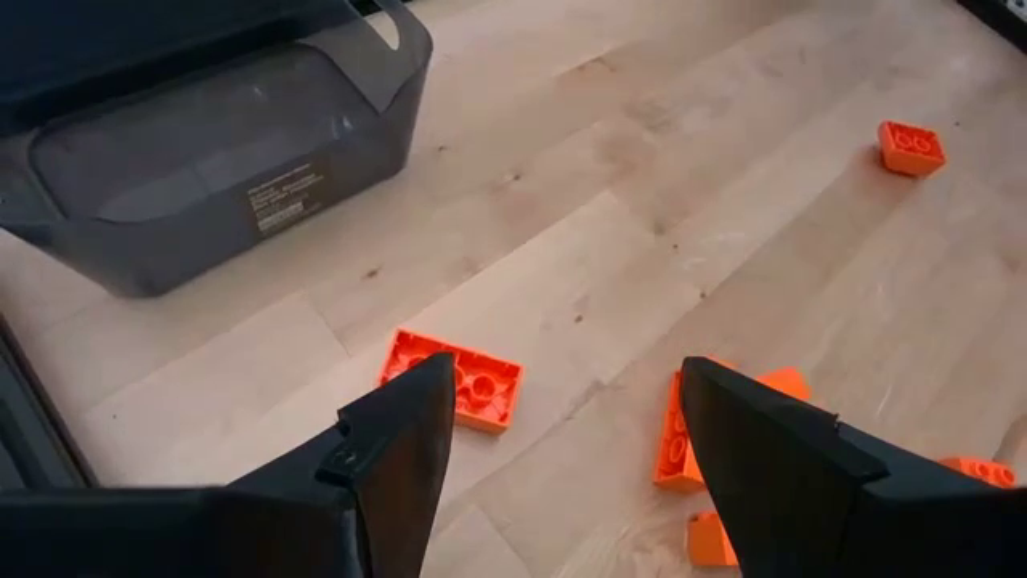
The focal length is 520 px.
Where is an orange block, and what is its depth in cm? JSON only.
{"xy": [910, 143], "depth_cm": 40.2}
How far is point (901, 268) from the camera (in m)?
0.374
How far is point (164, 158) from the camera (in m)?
0.293
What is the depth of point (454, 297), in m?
0.293
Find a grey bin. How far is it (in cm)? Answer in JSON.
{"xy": [177, 174], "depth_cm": 29.1}
